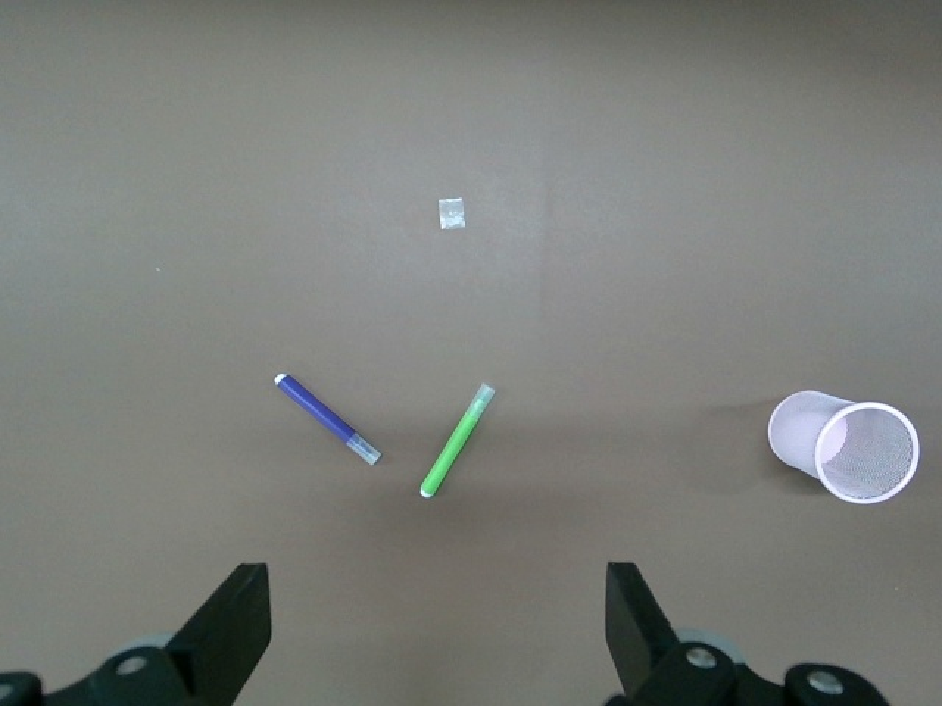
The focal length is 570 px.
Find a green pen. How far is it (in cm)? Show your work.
Location: (458, 441)
Edge pixels: (424, 496), (489, 387)
Span in pixels = sqrt((489 - 424)^2 + (496 - 387)^2) = 127 px
True span ≈ 13.1 cm
Depth = focal length * true span / span in pixels = 570 * 13.1 / 127 = 58.8 cm
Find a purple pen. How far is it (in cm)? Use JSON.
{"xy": [327, 416], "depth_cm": 58.2}
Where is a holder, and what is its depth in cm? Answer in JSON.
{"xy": [842, 444], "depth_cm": 56.1}
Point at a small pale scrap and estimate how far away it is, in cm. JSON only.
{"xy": [455, 214], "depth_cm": 56.6}
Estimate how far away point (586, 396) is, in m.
0.58
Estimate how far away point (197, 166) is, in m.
0.56
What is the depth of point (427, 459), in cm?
59.3
